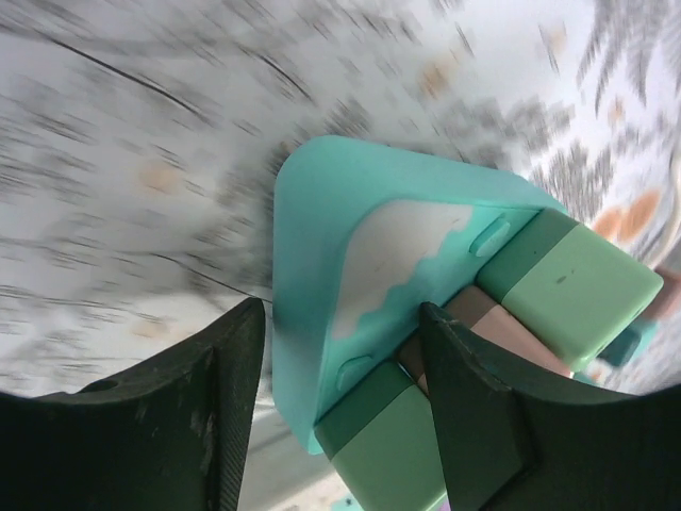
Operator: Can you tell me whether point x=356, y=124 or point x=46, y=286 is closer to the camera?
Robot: Point x=46, y=286
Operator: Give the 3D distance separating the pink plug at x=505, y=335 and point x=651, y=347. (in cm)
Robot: 50.9 centimeters
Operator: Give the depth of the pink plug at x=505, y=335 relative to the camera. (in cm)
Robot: 14.1 centimeters
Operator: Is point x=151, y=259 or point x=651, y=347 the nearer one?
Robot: Point x=151, y=259
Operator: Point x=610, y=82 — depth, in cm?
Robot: 19.9 centimeters
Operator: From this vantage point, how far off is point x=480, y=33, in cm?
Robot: 14.7 centimeters
